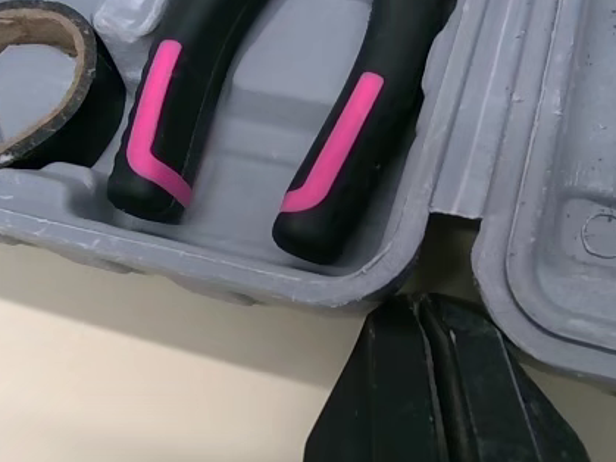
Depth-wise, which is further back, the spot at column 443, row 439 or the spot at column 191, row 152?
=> the spot at column 191, row 152
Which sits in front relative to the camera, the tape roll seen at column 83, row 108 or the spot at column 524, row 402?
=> the spot at column 524, row 402
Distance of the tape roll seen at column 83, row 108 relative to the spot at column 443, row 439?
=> 0.092 m
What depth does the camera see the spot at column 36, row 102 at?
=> 0.124 m
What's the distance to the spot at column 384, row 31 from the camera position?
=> 0.102 m
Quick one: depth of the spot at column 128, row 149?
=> 0.103 m
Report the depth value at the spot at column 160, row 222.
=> 0.112 m
